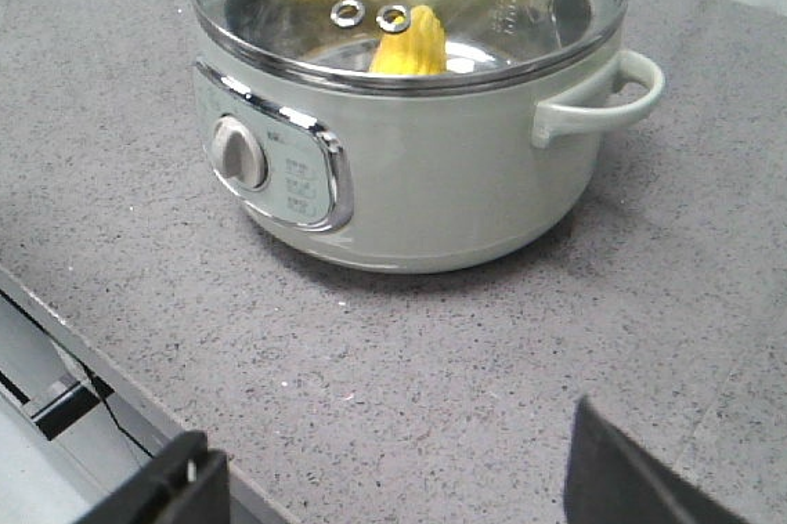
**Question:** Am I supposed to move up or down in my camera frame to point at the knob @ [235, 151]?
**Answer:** Up

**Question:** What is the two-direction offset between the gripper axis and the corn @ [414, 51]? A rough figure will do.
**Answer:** 15 millimeters to the right, 60 millimeters up

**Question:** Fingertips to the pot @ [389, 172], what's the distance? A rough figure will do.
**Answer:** Roughly 232 millimeters

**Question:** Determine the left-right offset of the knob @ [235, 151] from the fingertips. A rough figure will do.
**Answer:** 80 millimeters to the left

